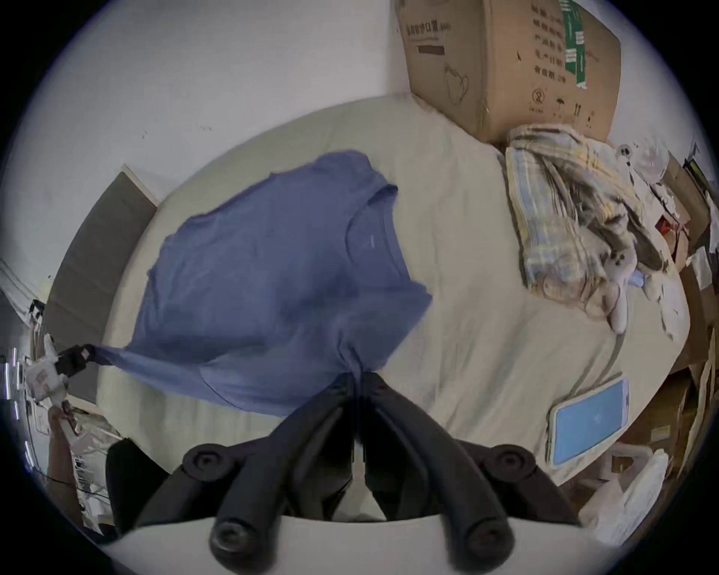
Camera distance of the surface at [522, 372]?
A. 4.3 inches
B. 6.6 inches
B
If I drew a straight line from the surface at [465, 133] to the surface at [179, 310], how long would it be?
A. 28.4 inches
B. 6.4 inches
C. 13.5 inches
A
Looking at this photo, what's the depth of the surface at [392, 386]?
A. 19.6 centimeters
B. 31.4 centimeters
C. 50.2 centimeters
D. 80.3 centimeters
A
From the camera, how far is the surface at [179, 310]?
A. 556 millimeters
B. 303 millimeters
B
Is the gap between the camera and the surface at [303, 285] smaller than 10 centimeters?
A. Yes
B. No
B
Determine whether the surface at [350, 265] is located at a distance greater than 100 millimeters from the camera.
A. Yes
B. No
A
